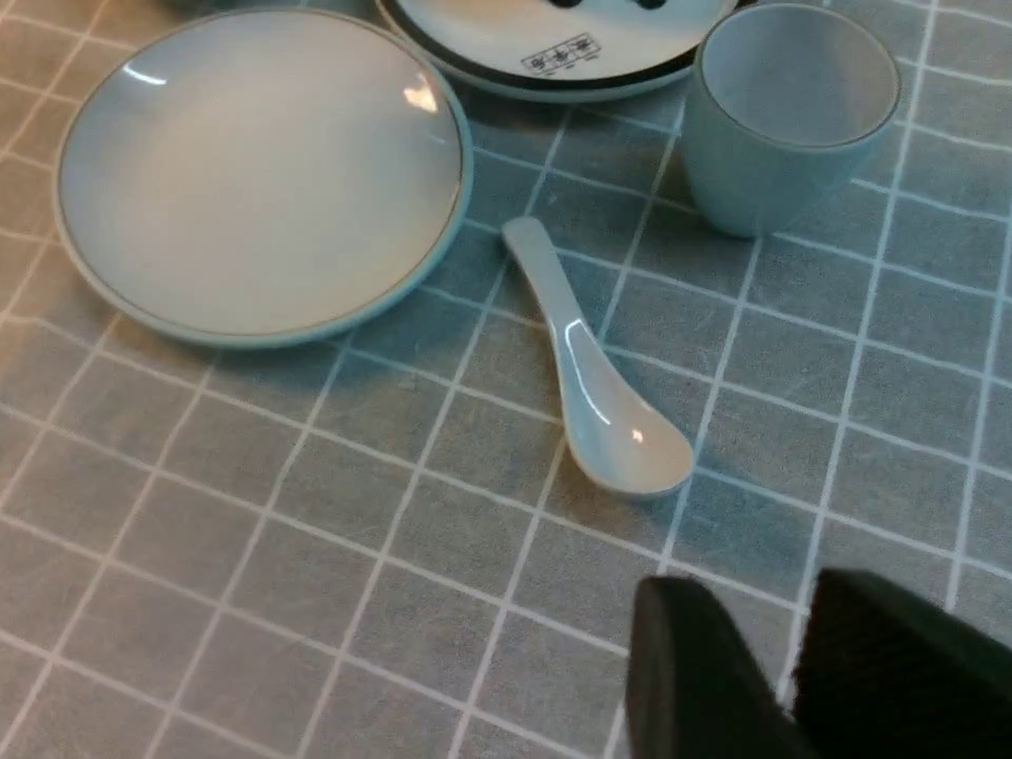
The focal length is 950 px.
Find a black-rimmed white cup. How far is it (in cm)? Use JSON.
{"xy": [793, 85], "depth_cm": 38.8}
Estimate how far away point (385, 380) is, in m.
0.392
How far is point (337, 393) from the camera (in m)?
0.391
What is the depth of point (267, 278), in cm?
40.7
